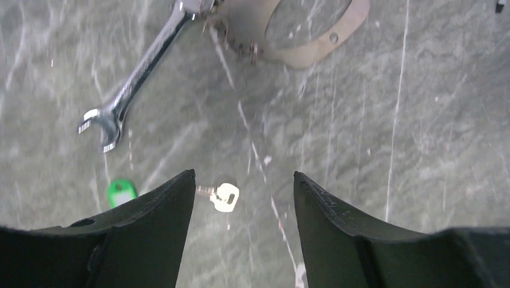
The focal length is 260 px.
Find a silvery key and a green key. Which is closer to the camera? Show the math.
Silvery key: pixel (226, 196), depth ≈ 25.2 cm
Green key: pixel (119, 194), depth ≈ 22.9 cm
Depths: 22.9 < 25.2
Closer to the camera: green key
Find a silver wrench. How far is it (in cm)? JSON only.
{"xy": [138, 78], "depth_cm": 22.4}
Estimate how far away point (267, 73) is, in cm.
24.6
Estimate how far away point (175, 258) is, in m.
0.112
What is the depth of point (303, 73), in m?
0.253
